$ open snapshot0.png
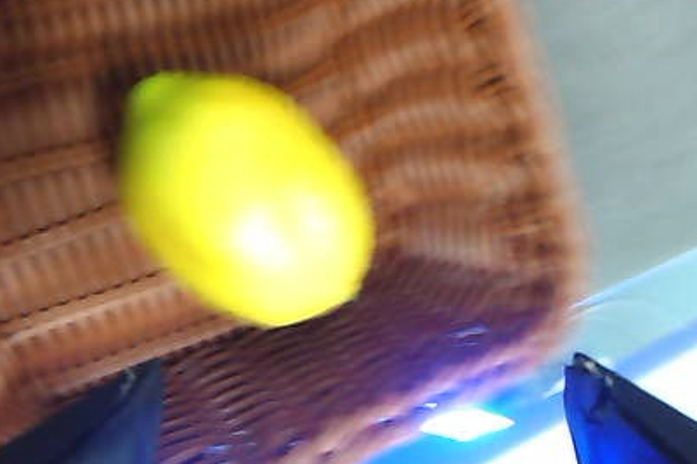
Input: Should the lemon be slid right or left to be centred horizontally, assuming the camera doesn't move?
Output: right
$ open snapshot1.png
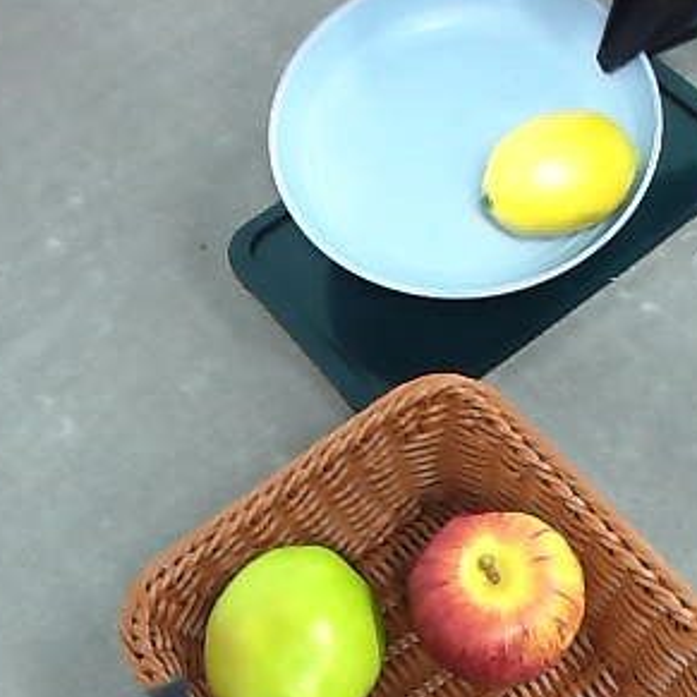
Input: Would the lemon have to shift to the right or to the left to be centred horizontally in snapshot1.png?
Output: left
